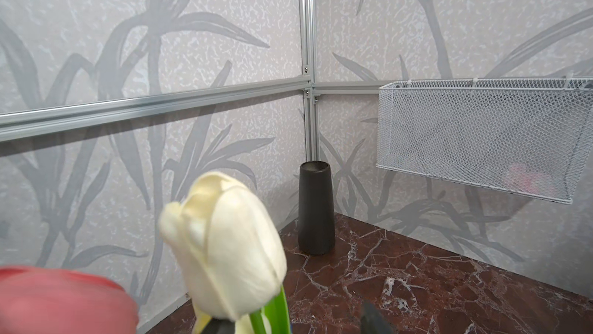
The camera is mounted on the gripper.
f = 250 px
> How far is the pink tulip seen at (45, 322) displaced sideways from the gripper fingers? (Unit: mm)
77 millimeters to the left
